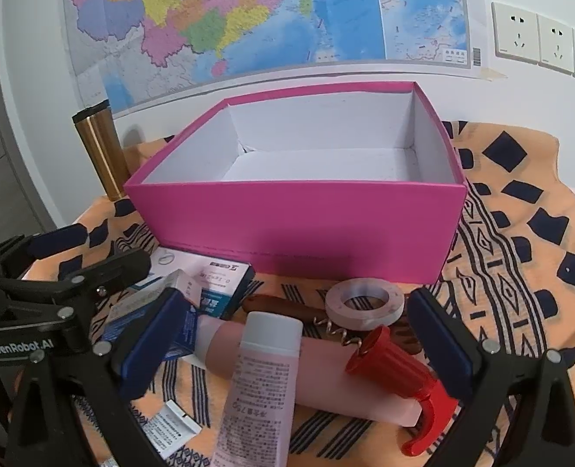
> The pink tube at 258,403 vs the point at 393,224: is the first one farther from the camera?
no
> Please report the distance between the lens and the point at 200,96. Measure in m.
Approximately 0.455 meters.
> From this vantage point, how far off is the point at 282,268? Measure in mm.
I'd estimate 248 millimeters.
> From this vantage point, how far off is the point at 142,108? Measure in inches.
The camera is 20.2 inches from the point at 142,108.
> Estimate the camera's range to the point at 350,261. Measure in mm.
Estimated at 216 millimeters.
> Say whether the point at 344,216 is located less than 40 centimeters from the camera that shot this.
yes
